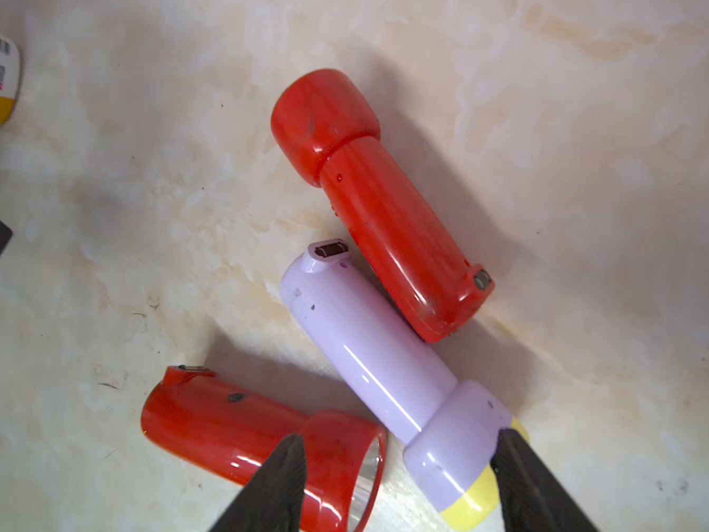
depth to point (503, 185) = 16 cm
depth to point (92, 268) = 26 cm
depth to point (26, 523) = 27 cm
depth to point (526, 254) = 16 cm
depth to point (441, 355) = 17 cm
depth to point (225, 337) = 22 cm
